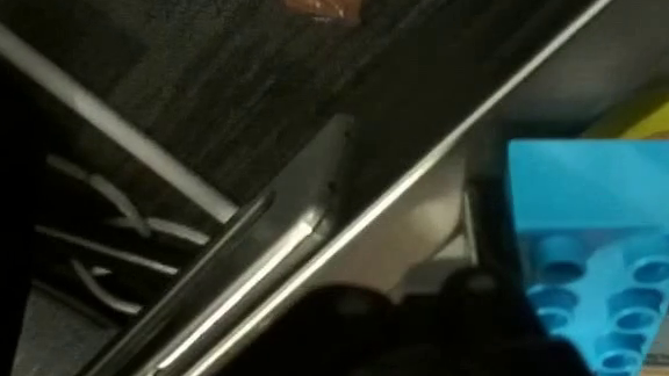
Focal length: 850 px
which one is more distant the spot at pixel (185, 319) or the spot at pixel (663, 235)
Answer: the spot at pixel (185, 319)
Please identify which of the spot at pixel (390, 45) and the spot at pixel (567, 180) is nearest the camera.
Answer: the spot at pixel (567, 180)
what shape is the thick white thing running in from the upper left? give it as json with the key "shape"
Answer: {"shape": "long and straight"}
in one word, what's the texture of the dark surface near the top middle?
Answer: streaky
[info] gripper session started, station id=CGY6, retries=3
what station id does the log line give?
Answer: the station id is CGY6.
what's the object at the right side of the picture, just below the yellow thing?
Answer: it's a blue toy building brick with round studs.
